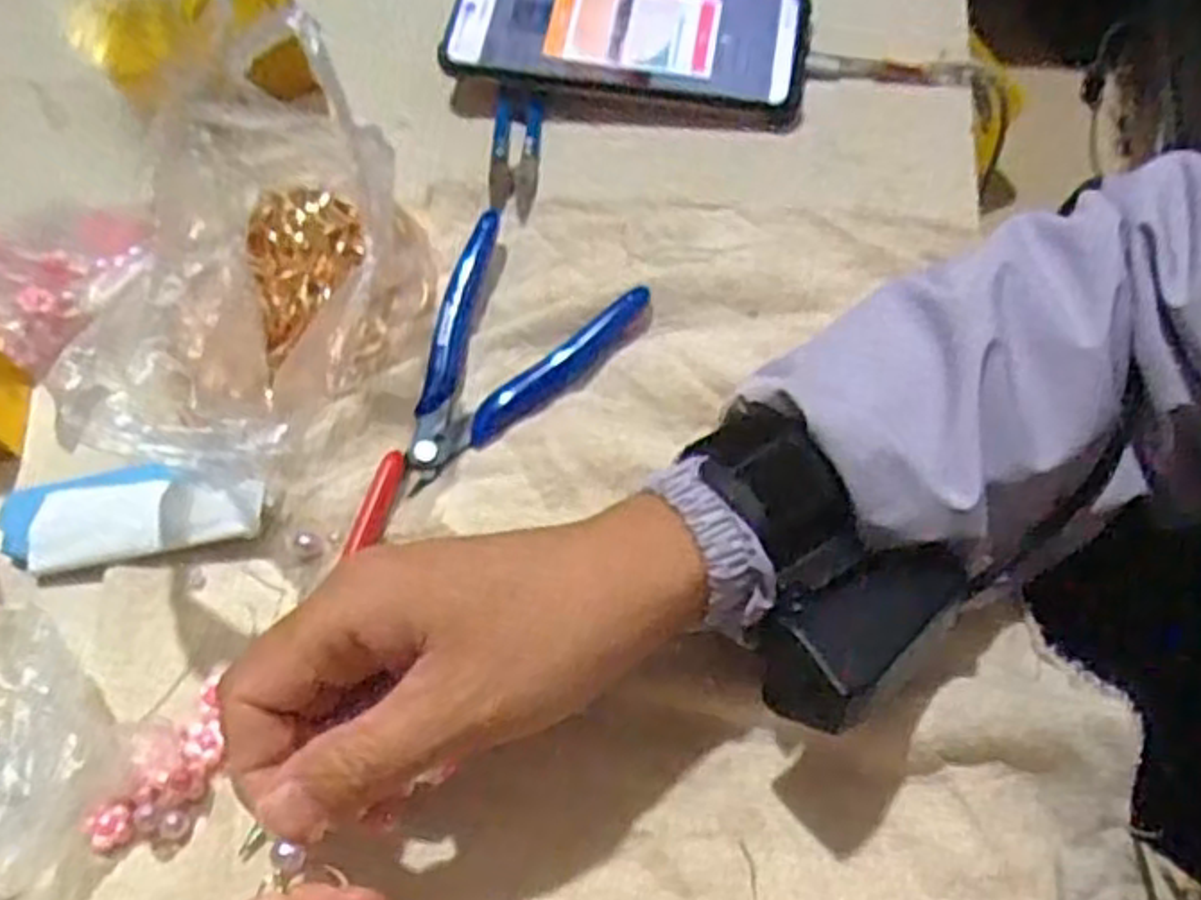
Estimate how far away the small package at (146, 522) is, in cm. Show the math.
Edges: (0, 540), (263, 488)
Actual span ≈ 10.1 cm
Apparent span = √((263 - 0)² + (540 - 488)²) = 268 px
Focal length ≈ 1040 px
Depth = focal length × actual span / apparent span = 1040 × 10.1 / 268 = 39.2 cm
